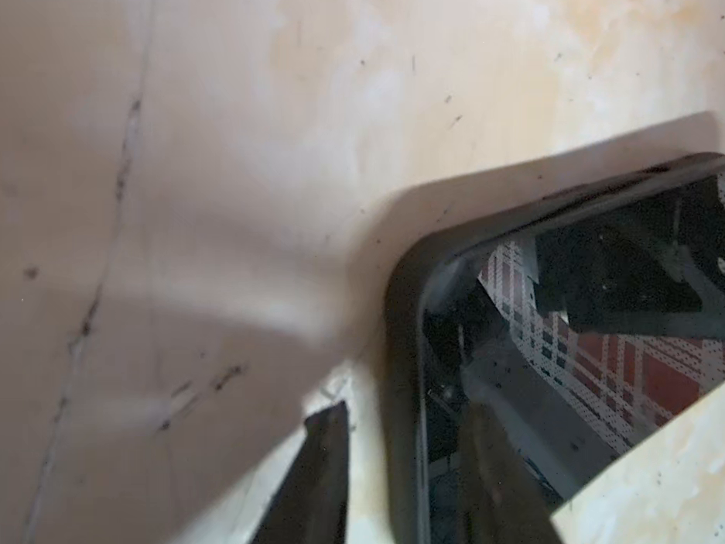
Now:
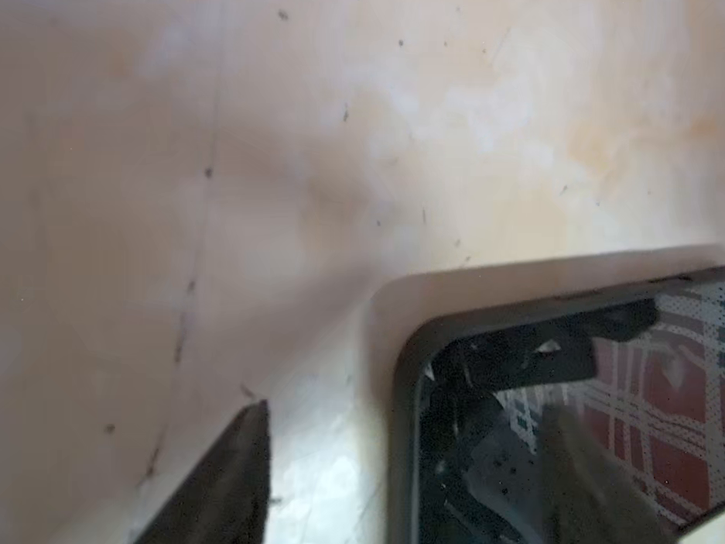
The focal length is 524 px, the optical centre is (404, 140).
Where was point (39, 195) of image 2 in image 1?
out of view
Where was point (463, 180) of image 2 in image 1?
[456, 27]
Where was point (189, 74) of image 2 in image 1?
out of view
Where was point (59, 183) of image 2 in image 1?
out of view
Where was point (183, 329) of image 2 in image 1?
[126, 158]
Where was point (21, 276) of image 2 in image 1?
out of view
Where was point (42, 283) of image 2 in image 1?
out of view
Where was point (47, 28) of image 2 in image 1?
out of view
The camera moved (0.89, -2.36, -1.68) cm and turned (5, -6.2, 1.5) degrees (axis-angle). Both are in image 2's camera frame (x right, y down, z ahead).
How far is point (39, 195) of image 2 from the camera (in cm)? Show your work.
Match in image 1: out of view, so can't triangulate
Depth by eye ≈ 9.1 cm
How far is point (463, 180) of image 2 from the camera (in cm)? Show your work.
Match in image 1: (456, 27)
Lens distortion: small, but non-square pixels can throw off triangulation
Depth by eye ≈ 13.5 cm
